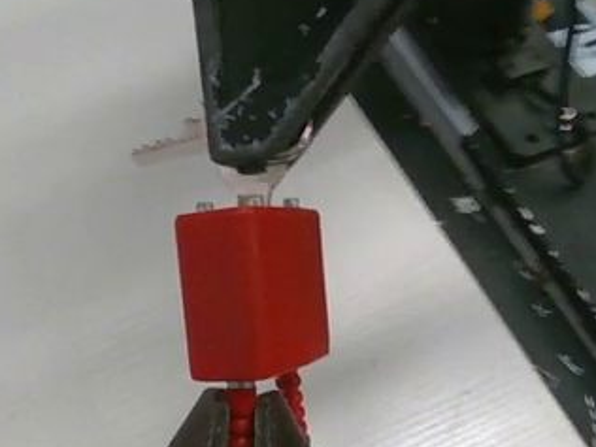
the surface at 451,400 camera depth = 33 cm.
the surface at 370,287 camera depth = 36 cm.
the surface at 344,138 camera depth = 40 cm.
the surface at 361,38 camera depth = 13 cm.
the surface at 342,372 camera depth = 33 cm.
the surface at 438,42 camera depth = 44 cm.
